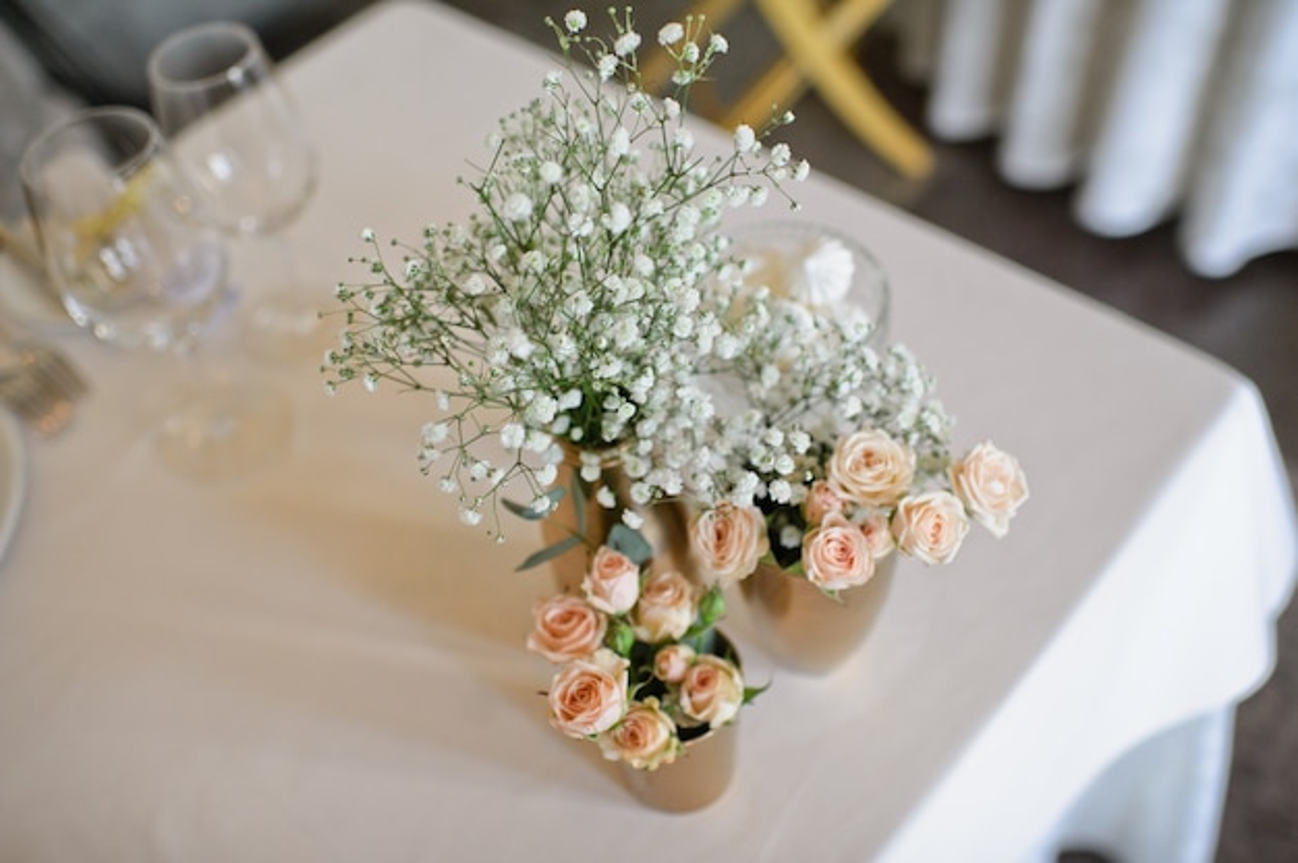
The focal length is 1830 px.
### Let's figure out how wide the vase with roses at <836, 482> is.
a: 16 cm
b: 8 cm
a

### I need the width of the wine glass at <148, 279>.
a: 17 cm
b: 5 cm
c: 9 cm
c

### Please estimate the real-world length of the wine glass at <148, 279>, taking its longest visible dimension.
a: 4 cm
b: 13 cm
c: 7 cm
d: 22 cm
d

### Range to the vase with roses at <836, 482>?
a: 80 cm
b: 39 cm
a

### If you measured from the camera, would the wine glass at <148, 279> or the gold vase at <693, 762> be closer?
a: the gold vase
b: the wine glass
a

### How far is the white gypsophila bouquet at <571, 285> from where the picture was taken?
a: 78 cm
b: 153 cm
a

